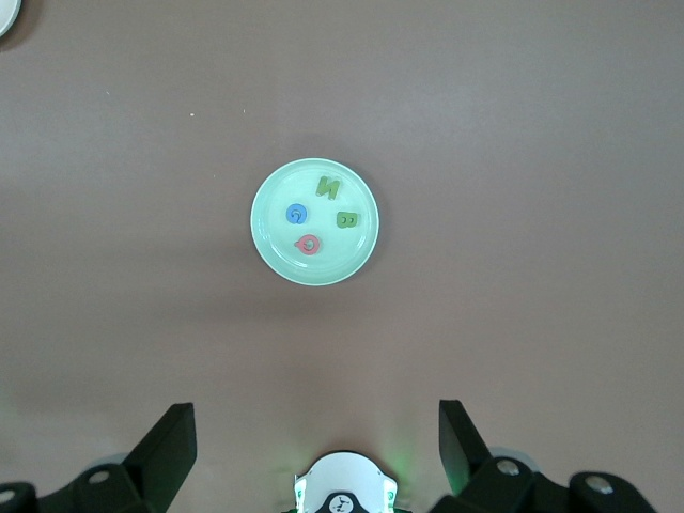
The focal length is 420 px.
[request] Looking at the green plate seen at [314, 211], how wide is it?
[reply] around 0.197 meters
